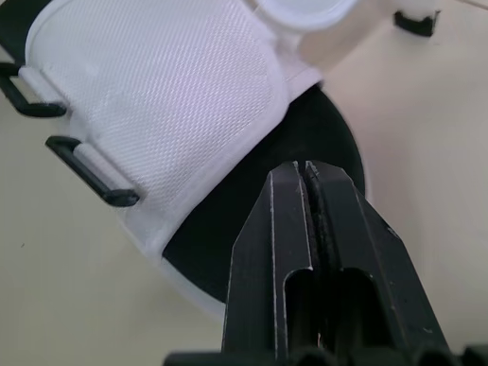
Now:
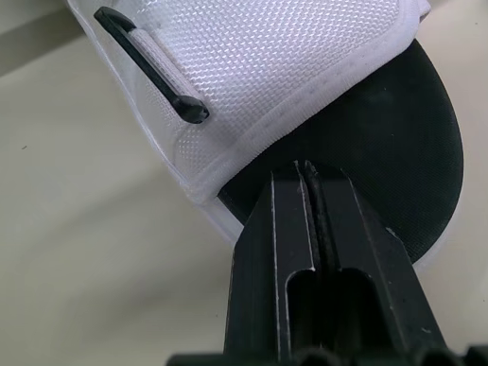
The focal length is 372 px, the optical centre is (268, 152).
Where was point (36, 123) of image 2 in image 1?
[25, 223]
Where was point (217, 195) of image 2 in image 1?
[162, 256]
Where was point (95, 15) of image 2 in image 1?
[47, 143]
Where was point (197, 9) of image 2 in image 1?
[123, 121]
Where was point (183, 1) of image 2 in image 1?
[113, 116]
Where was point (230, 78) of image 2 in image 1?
[152, 168]
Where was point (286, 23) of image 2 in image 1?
[187, 120]
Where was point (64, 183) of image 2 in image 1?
[51, 268]
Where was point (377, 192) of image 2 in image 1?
hidden
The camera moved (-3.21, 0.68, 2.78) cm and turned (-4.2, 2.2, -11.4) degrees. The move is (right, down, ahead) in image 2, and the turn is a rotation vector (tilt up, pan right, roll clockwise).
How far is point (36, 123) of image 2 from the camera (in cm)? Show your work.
In image 1: (25, 223)
Lens distortion: small
With the camera's turn undone = (25, 223) rotated by (4.2, -2.2, 11.4) degrees = (-1, 145)
Disparity in x = -1 - 36 = -37 px
Pixels from centre = -1 - 268 = -269 px
Depth = (focal length × move right - pixels from centre × move ahead) / disparity = (372 × (-3.21) - (-269) × 2.78) / (-37) = (-1194.12 - (-747.82)) / (-37) = -446.3 / (-37) = 12.1 cm
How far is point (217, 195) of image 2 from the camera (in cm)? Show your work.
In image 1: (162, 256)
Lens distortion: small
With the camera's turn undone = (162, 256) rotated by (4.2, -2.2, 11.4) degrees = (132, 204)
Disparity in x = 132 - 217 = -85 px
Pixels from centre = 132 - 268 = -136 px
Depth = (focal length × move right - pixels from centre × move ahead) / disparity = (372 × (-3.21) - (-136) × 2.78) / (-85) = (-1194.12 - (-378.08)) / (-85) = -816.04 / (-85) = 9.6 cm
